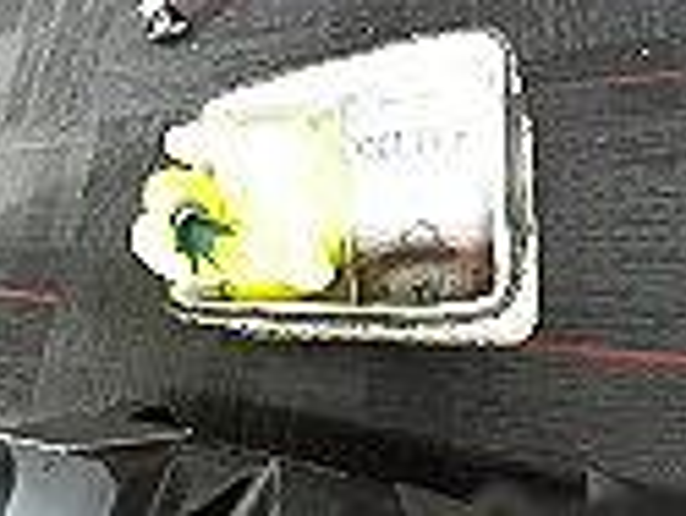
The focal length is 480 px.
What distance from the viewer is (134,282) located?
821 mm

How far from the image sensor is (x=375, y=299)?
1.833ft

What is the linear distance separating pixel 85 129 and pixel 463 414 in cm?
91.1

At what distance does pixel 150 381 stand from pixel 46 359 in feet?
0.84

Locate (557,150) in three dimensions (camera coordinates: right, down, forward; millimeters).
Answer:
(264, -132, 587)

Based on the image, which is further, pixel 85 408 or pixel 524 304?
pixel 85 408

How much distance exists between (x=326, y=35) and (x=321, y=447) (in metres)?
0.63

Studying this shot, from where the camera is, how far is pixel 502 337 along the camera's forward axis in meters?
0.51

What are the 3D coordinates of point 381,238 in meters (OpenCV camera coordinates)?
(0.045, -0.022, 0.555)

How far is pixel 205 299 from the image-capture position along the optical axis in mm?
576

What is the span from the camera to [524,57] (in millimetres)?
634

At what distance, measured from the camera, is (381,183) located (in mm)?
549

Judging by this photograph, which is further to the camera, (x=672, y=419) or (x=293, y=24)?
(x=293, y=24)

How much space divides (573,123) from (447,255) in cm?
24.5

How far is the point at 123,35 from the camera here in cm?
101.1

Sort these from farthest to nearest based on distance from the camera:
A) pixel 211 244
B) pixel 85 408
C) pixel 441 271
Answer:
pixel 85 408
pixel 441 271
pixel 211 244

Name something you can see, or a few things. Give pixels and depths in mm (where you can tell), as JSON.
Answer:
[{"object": "floor", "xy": [672, 205], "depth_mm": 520}, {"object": "caster wheel", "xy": [161, 19]}, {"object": "basket", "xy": [353, 321], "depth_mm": 464}]

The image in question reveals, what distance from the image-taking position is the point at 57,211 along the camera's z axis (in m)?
0.95
